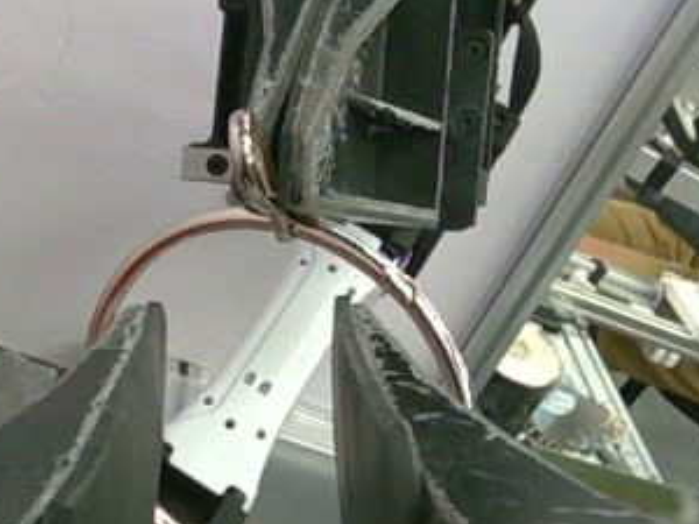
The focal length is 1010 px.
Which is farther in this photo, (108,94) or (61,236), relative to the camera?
(61,236)

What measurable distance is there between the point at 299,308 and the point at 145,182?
0.837ft

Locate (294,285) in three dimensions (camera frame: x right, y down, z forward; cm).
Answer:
(-3.3, 1.3, 59.0)

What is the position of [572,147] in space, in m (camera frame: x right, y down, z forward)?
(0.170, -0.089, 0.791)

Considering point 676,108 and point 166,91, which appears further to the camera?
point 676,108

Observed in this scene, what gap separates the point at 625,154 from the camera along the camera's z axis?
779mm

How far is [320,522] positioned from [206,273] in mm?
216

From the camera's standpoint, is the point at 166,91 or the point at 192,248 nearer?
the point at 166,91

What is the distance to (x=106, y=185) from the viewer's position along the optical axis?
0.77 m

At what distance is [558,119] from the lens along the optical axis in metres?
0.78

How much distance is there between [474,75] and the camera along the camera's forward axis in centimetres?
24.9

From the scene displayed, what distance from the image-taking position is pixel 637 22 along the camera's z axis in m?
0.75

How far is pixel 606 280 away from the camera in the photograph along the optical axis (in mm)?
1461

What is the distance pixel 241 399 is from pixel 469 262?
1.081ft

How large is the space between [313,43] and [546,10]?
57.7 cm

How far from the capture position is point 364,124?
23.1 centimetres

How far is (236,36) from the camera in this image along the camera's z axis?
0.27m

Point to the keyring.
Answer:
[285,252]
